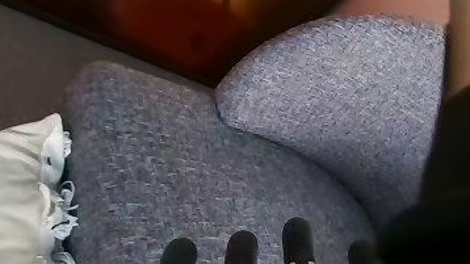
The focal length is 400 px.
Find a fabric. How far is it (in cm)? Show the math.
Pixel: (344, 91)
Edge pixels: (308, 157), (400, 18)
Span in pixels = sqrt((400 - 308)^2 + (157 - 18)^2) = 167 px
Real span ≈ 27.8 cm
Depth = focal length * real span / span in pixels = 400 * 27.8 / 167 = 66.6 cm
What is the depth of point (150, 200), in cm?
41.7
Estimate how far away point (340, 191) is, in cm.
76.1
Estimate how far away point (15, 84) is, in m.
0.783
